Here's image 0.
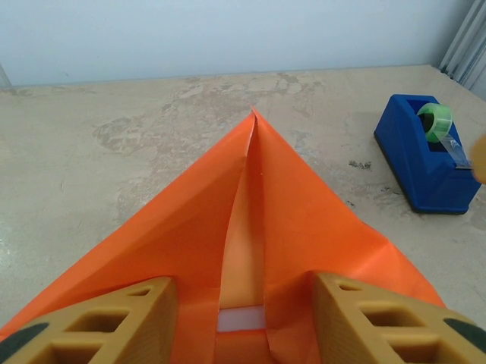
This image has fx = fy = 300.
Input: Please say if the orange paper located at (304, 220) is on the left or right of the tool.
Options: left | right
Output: right
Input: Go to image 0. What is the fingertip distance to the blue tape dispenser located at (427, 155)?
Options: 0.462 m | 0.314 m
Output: 0.314 m
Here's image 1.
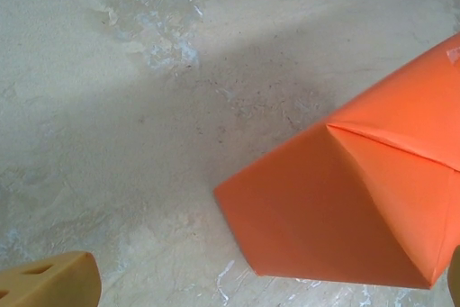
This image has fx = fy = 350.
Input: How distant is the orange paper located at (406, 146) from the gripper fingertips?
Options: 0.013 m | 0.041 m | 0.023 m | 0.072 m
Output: 0.072 m
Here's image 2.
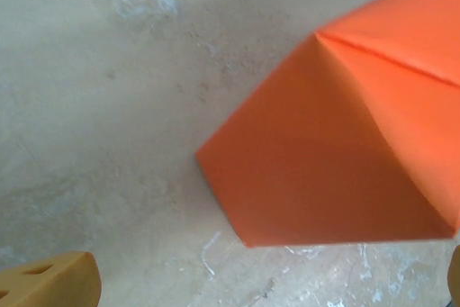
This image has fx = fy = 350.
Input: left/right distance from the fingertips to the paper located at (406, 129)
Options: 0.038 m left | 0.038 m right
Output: 0.038 m right
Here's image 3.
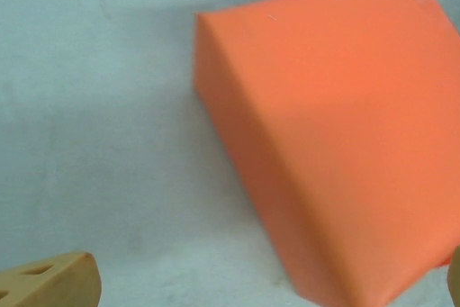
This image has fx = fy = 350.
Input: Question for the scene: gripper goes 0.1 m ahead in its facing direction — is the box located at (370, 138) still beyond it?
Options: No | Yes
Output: No
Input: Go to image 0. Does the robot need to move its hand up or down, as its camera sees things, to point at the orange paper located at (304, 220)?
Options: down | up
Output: up
